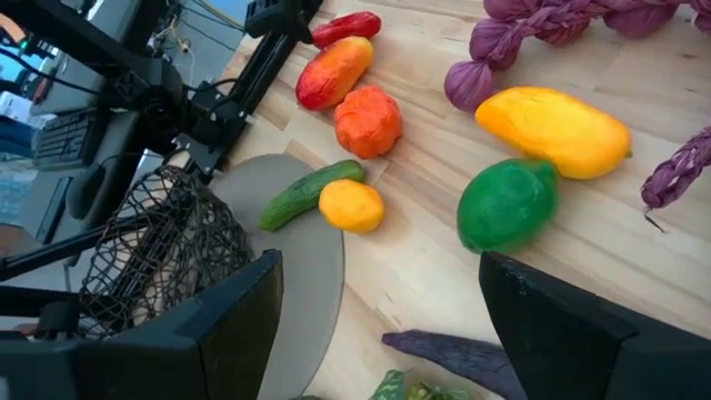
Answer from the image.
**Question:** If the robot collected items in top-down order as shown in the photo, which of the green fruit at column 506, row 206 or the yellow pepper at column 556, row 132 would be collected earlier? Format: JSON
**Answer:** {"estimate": "the yellow pepper"}

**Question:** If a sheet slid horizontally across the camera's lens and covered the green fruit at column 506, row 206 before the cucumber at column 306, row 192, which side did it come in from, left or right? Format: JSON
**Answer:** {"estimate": "right"}

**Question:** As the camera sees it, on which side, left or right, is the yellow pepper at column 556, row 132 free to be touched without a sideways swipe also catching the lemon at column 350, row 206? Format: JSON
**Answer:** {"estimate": "right"}

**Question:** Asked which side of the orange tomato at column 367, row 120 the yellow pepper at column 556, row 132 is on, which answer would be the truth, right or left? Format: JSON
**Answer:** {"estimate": "right"}

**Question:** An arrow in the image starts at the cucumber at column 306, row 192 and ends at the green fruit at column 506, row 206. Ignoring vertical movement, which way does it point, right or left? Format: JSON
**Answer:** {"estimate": "right"}

